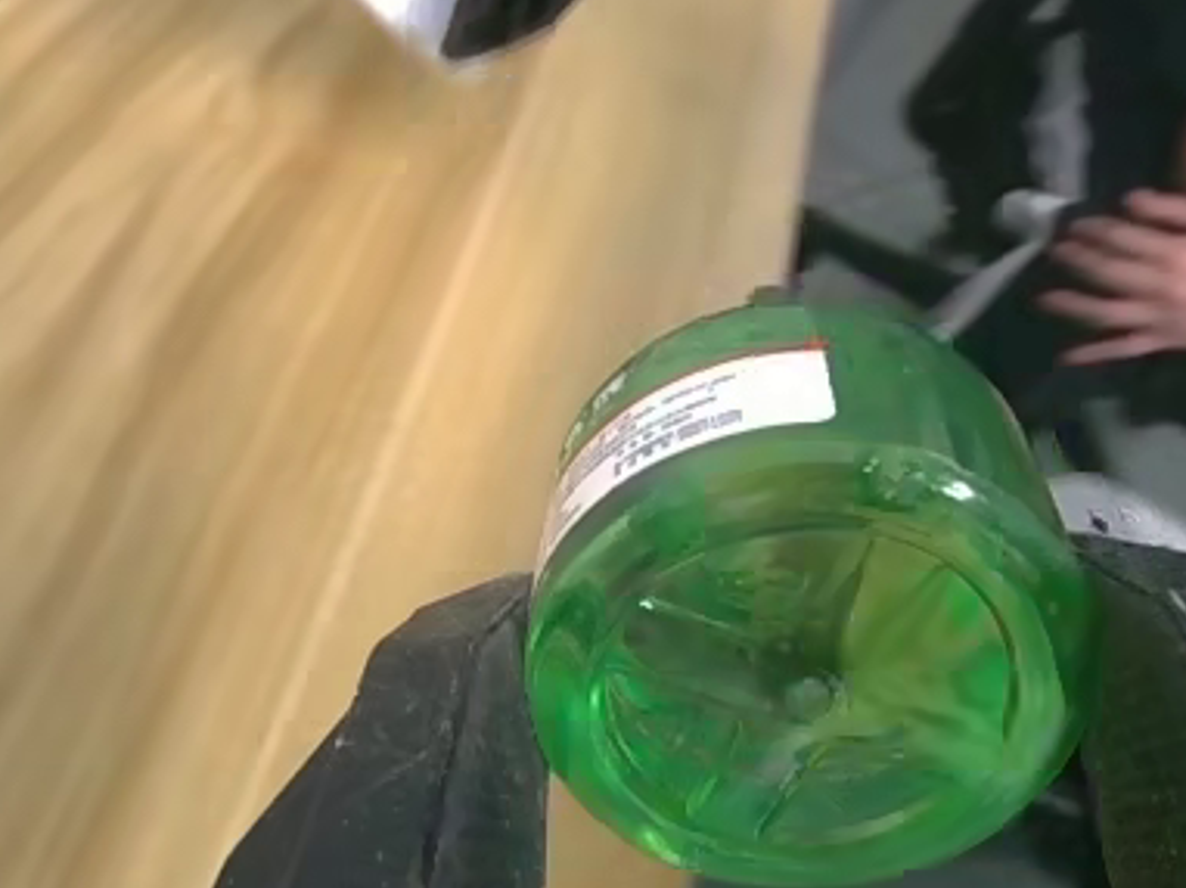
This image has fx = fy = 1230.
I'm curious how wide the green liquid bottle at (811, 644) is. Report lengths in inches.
Around 1.5 inches
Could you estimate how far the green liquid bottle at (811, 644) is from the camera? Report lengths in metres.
Around 0.089 metres
